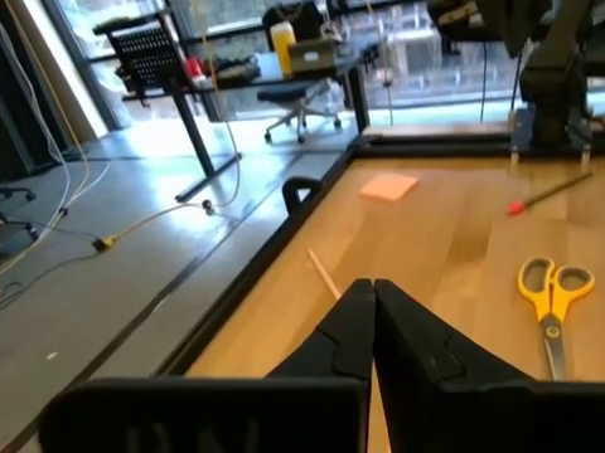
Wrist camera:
I need to move sideways to line up with the yellow-handled scissors, and the move is 22.6 centimeters to the right.
Relative to the camera, the yellow-handled scissors sits at a depth of 44.6 centimeters.
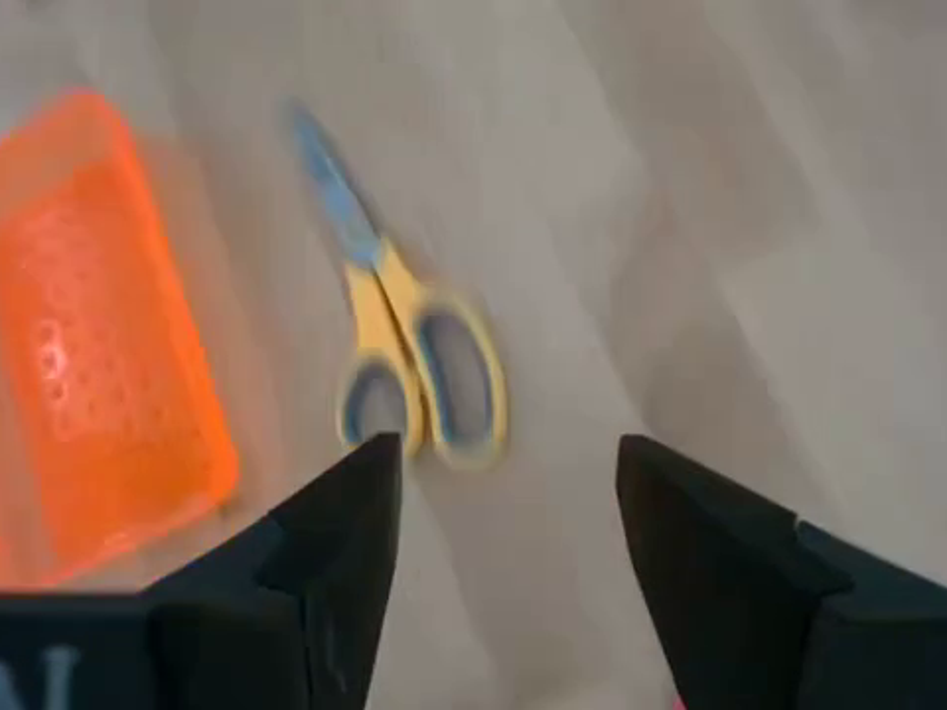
I need to move sideways to line up with the scissors, and the move is 3.0 centimeters to the left.
Relative to the camera, the scissors sits at a depth of 27.6 centimeters.
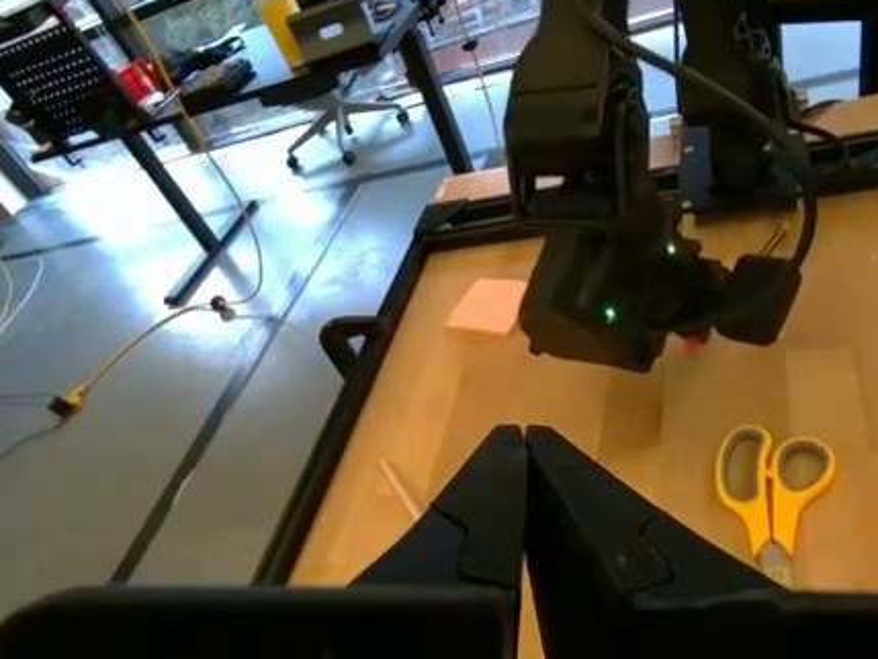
I need to move sideways to line up with the yellow-handled scissors, and the move is 19.8 centimeters to the right.
Relative to the camera, the yellow-handled scissors sits at a depth of 45.2 centimeters.
